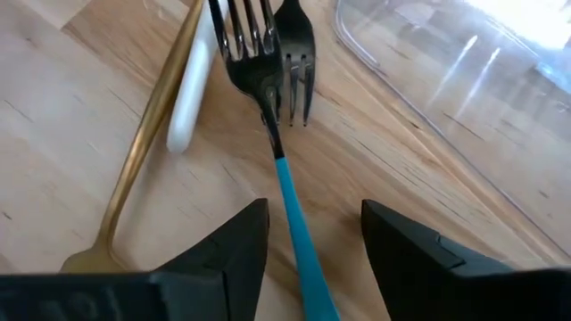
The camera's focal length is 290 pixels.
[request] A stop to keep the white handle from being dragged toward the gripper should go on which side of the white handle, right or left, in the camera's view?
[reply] right
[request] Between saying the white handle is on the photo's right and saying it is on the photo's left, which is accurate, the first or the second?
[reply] the second
